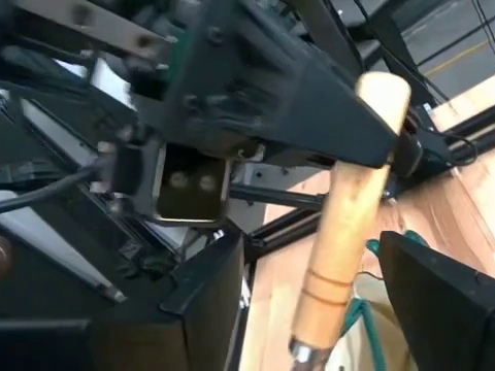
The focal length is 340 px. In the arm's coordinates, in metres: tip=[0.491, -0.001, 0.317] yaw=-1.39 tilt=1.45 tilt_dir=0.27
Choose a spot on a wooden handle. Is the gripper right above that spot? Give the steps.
Wooden handle: at (358, 180)
Going straight down, the gripper lands at: (322, 246)
Offset right in the image: about 0.020 m
Offset up in the image: about 0.012 m
Image right, in the arm's axes = (cos(yaw), sin(yaw)) = (cos(-1.39), sin(-1.39)) = (0.180, -0.984)
Image up, in the arm's axes = (-sin(yaw), cos(yaw)) = (0.984, 0.180)
Move = offset right * image right + offset up * image up = 0.020 * (0.180, -0.984) + 0.012 * (0.984, 0.180) = (0.015, -0.018) m
New position = tip + move = (0.491, -0.001) + (0.015, -0.018) = (0.506, -0.019) m
Length of the move = sqrt(0.015^2 + (-0.018)^2) = 0.023 m
Lined up (within 0.02 m)? 0.023 >= 0.02, so no
